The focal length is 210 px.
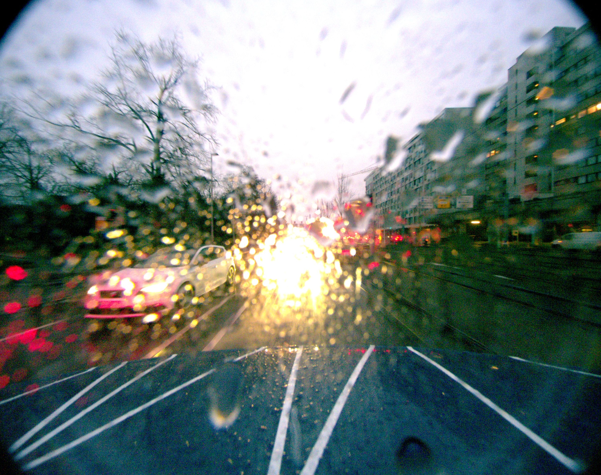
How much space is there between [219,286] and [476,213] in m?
50.7

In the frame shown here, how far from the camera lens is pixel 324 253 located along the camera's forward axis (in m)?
17.6

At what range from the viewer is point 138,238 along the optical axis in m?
52.9

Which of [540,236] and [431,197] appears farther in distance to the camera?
[540,236]

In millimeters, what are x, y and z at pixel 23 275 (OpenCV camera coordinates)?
(-13680, 1762, 10373)

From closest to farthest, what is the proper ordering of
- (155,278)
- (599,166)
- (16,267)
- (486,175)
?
(155,278), (16,267), (599,166), (486,175)

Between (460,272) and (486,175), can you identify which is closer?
(460,272)

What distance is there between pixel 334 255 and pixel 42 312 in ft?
47.1

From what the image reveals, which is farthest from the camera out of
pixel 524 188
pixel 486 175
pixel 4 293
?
pixel 486 175

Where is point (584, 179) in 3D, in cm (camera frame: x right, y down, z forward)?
(4731, -1005, 3525)

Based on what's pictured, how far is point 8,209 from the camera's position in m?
29.2

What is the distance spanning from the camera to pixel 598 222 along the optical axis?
25140 millimetres

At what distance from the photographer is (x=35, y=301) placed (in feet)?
20.7

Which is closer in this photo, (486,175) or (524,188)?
(524,188)

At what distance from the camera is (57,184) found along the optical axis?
3105 centimetres

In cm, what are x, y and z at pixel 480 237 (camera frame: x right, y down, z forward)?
(3911, -46, 4618)

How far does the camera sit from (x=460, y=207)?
29929 millimetres

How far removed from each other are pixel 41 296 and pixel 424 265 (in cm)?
1501

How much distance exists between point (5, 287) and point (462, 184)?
41.6 meters

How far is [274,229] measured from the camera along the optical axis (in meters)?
63.1

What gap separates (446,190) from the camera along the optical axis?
30.1 metres

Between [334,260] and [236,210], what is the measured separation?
16.7 m

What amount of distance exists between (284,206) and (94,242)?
44.4m
